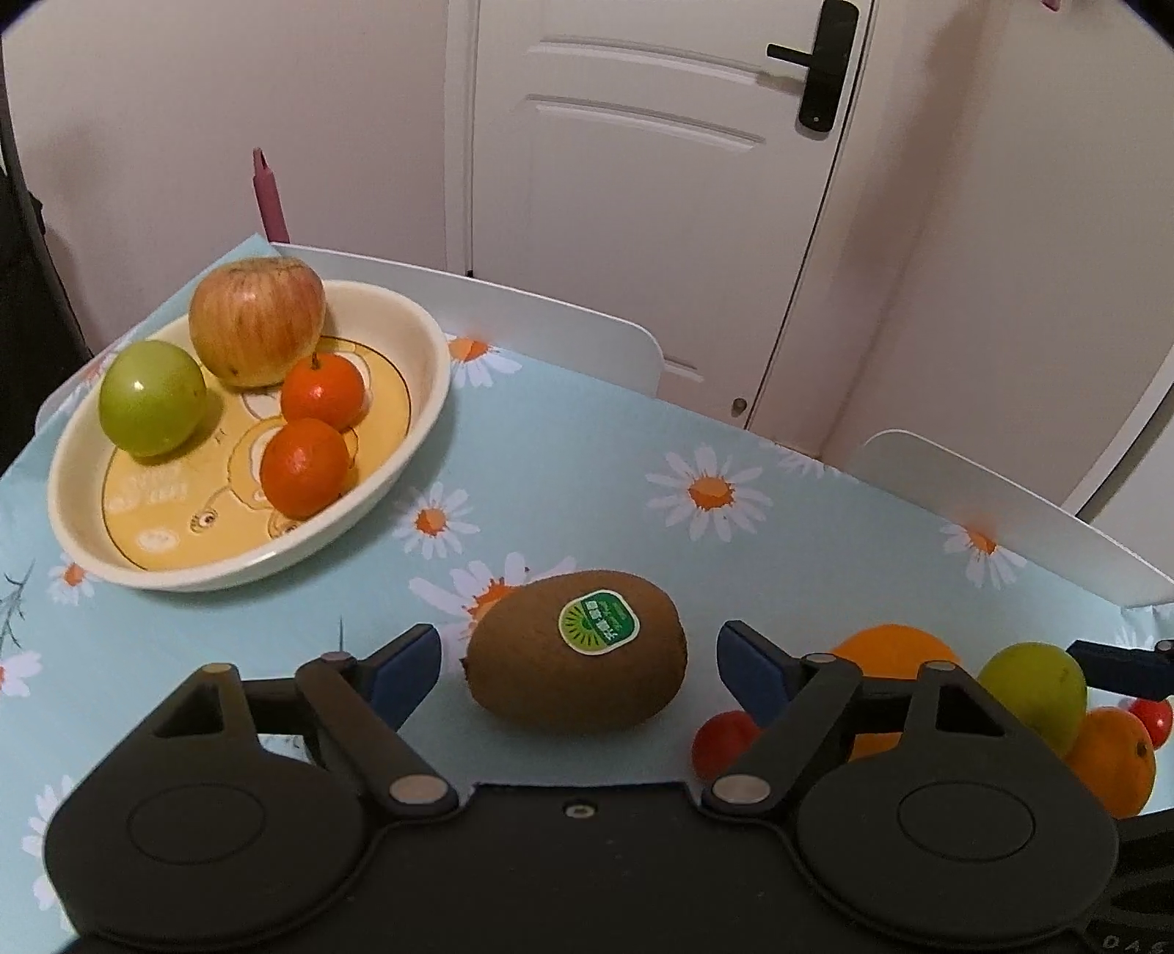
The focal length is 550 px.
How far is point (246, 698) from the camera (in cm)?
7.9
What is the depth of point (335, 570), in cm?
19.0
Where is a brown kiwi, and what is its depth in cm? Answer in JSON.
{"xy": [523, 671], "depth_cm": 13.6}
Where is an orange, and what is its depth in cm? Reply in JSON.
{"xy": [307, 459], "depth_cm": 17.8}
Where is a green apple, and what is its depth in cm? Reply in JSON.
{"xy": [152, 395], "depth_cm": 18.1}
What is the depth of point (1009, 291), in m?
0.411
